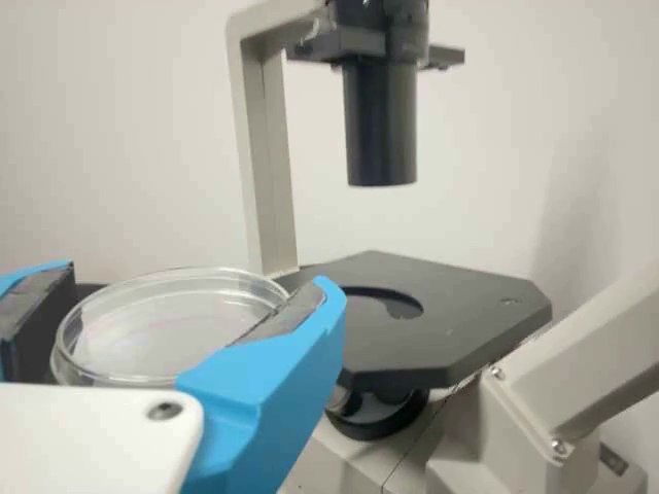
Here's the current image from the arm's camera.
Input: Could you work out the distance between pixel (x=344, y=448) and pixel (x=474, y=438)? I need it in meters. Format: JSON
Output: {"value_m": 0.103}
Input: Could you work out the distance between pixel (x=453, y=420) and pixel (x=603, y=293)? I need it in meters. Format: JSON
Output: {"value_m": 0.096}
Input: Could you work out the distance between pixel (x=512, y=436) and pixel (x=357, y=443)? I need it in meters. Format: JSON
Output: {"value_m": 0.120}
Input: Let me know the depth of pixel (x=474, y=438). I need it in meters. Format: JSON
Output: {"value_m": 0.221}
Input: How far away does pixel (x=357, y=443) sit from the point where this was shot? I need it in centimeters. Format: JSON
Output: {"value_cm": 29.6}
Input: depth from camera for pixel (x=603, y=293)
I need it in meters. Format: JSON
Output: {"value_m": 0.185}
